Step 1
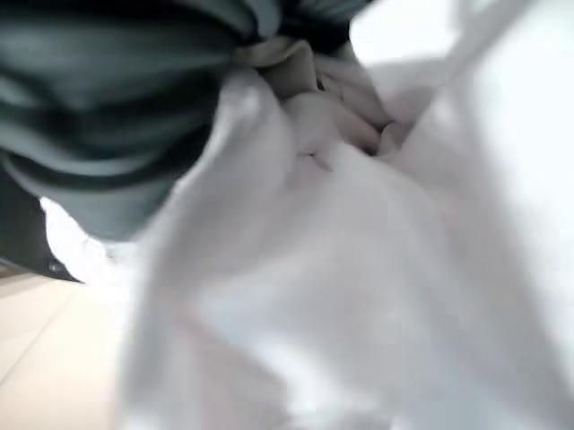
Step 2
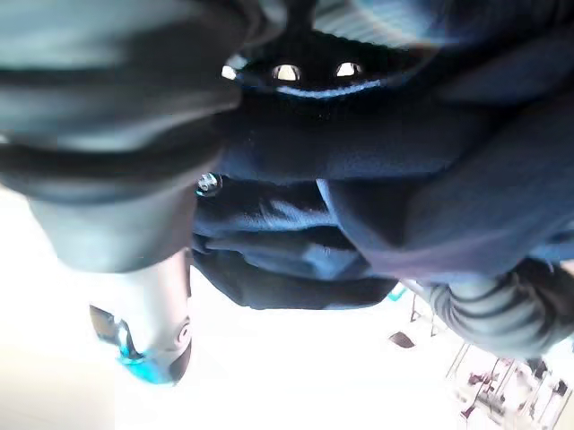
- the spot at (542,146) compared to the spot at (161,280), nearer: spot at (542,146)
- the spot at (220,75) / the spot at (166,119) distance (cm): 2
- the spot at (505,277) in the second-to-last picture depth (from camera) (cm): 8
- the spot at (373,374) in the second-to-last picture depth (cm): 7
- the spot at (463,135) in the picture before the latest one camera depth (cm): 8
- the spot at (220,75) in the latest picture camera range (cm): 7
